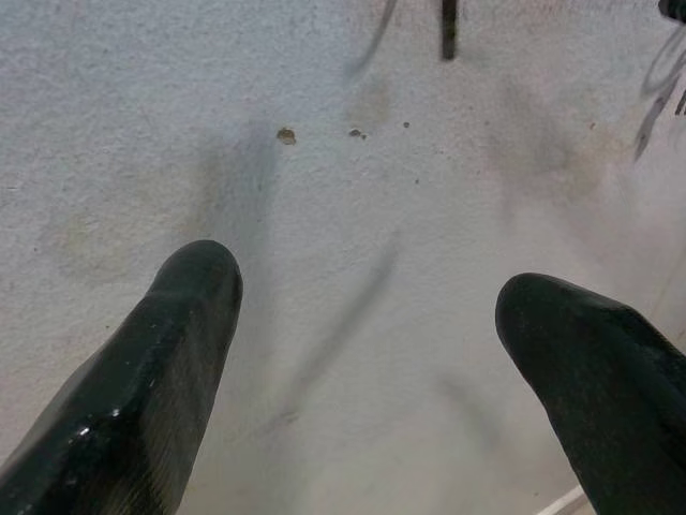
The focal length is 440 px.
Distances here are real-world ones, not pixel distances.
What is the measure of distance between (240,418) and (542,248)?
0.256 m

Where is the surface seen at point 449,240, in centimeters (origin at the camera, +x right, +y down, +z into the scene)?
(6.7, -0.8, 28.4)

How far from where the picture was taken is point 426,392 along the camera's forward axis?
0.365 metres

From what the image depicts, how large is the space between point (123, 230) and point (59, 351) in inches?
2.52

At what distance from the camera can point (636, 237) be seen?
0.415m

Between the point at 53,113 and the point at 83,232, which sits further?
the point at 83,232

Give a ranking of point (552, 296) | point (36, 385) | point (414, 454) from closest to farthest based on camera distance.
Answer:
1. point (552, 296)
2. point (36, 385)
3. point (414, 454)

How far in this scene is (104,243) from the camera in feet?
0.578

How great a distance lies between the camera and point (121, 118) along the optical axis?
0.518ft

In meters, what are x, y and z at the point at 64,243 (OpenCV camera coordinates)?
(-0.110, -0.004, 0.169)

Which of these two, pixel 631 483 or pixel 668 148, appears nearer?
pixel 631 483

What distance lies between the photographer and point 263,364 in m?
0.257

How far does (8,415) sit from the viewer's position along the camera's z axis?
7.58 inches

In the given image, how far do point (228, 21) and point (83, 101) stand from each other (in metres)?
0.059

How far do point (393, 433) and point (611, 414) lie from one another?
331 millimetres

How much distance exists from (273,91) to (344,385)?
205 mm

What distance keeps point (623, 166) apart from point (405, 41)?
0.242m

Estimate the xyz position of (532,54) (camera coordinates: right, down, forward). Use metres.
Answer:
(0.102, -0.109, 0.239)

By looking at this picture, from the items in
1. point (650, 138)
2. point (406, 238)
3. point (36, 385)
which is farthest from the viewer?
point (650, 138)

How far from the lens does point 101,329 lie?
0.637 feet

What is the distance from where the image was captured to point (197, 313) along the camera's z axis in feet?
0.243

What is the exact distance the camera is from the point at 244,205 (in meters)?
0.200

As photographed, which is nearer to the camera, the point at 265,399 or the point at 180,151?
the point at 180,151
